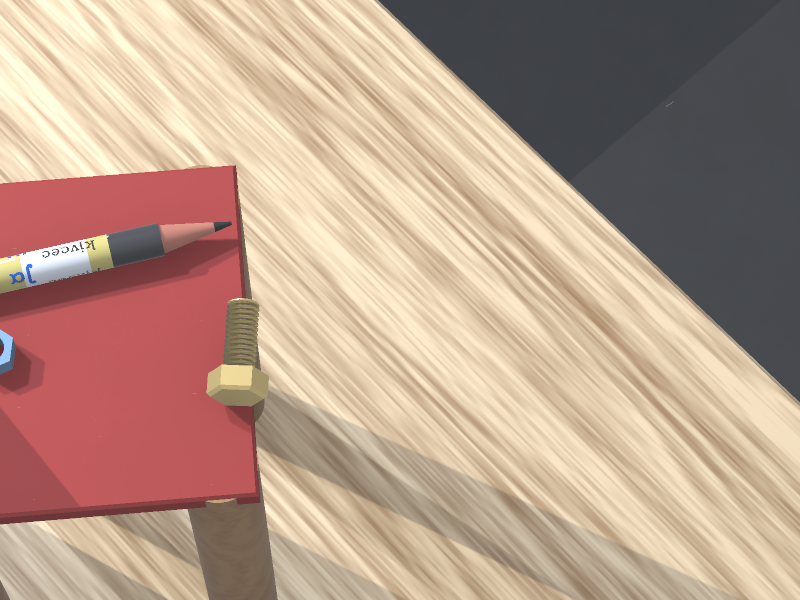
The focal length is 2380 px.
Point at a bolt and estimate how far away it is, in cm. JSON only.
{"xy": [239, 359], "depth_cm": 69.6}
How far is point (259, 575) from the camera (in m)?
0.78
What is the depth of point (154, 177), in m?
0.73
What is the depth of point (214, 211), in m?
0.73
